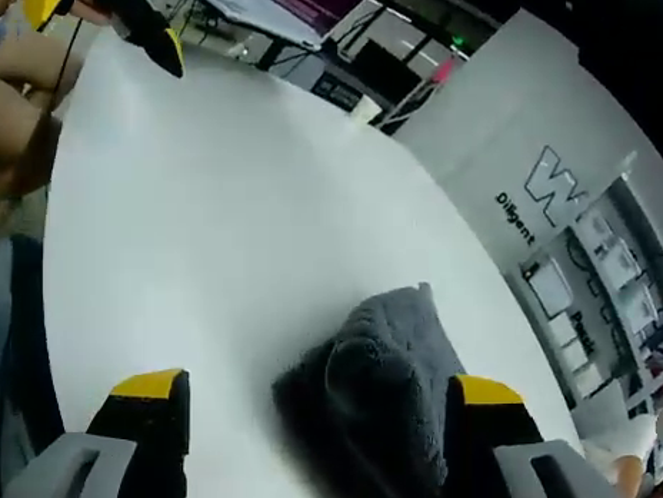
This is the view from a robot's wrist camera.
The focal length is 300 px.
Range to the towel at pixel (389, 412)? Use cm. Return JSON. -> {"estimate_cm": 14.0}
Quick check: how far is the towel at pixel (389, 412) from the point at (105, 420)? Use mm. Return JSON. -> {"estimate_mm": 130}
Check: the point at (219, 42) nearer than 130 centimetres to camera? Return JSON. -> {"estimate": false}
